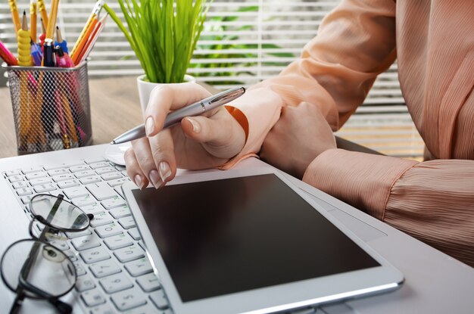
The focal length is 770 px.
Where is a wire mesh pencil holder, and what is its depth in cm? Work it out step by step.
Position in the image: (50, 107)
Opposite edges: (36, 66), (63, 148)
Size in the image = √((63 - 36)² + (148 - 66)²) = 86 px
Actual size ≈ 9.7 cm
Depth = focal length × actual size / size in the image = 770 × 9.7 / 86 = 86.8 cm
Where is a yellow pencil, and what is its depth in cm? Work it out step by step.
Position in the image: (23, 79)
Opposite edges: (23, 144), (24, 11)
Size in the image = √((24 - 23)² + (144 - 11)²) = 133 px
Actual size ≈ 14.8 cm
Depth = focal length × actual size / size in the image = 770 × 14.8 / 133 = 85.7 cm
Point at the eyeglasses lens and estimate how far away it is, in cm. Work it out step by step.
Position in the image: (59, 212)
Opposite edges: (31, 201), (88, 225)
Size in the image = √((88 - 31)² + (225 - 201)²) = 62 px
Actual size ≈ 5.2 cm
Depth = focal length × actual size / size in the image = 770 × 5.2 / 62 = 64.6 cm
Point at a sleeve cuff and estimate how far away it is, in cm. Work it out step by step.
Position in the image: (357, 178)
Opposite edges: (306, 170), (394, 182)
Size in the image = √((394 - 306)² + (182 - 170)²) = 89 px
Actual size ≈ 8.8 cm
Depth = focal length × actual size / size in the image = 770 × 8.8 / 89 = 76.1 cm
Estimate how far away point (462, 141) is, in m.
0.842
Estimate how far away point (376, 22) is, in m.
1.017
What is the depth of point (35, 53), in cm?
87.1
